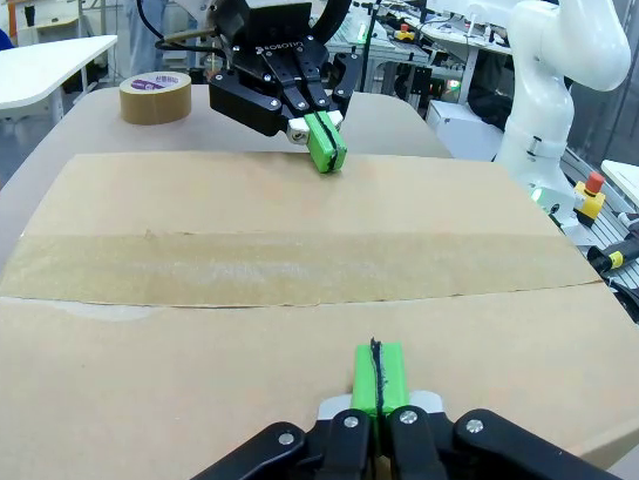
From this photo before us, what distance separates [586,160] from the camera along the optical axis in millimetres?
3040

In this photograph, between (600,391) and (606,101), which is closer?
(600,391)

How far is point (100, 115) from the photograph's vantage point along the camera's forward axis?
578mm

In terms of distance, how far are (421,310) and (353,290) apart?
1.21 inches

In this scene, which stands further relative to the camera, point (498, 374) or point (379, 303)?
point (379, 303)

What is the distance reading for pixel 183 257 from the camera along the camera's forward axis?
187 millimetres

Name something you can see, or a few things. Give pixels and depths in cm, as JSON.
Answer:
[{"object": "tape roll", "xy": [157, 96], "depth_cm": 53.4}]

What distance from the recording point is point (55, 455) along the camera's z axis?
106 mm

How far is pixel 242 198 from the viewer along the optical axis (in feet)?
0.749

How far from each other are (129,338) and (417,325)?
11.5 cm

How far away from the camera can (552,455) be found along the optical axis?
0.077m

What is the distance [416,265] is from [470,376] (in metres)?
0.064

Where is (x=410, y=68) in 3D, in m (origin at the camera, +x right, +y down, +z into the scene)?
(0.452, -0.859, 1.979)

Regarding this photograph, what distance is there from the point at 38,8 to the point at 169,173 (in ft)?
12.668

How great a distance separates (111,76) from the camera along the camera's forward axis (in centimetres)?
327.5

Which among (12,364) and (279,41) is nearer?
(12,364)

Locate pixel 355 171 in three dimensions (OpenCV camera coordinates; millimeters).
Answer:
(24, -45, 277)

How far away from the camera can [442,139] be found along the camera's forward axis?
6.248ft
